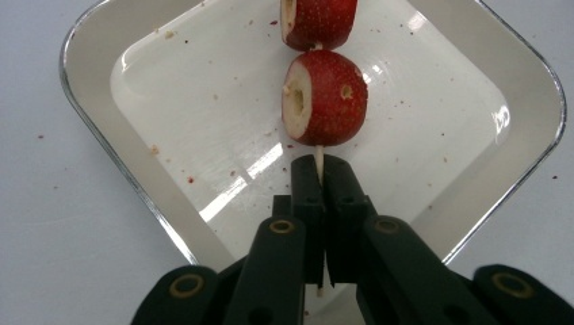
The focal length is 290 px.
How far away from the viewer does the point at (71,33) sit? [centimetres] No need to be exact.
10 centimetres
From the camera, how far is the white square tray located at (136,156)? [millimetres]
104 millimetres
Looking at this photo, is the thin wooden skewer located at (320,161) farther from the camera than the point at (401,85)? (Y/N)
N
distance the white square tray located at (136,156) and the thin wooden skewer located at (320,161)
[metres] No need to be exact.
0.07 metres
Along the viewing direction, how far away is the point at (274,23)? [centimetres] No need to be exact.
13 centimetres
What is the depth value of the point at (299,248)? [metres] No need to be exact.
0.07 metres
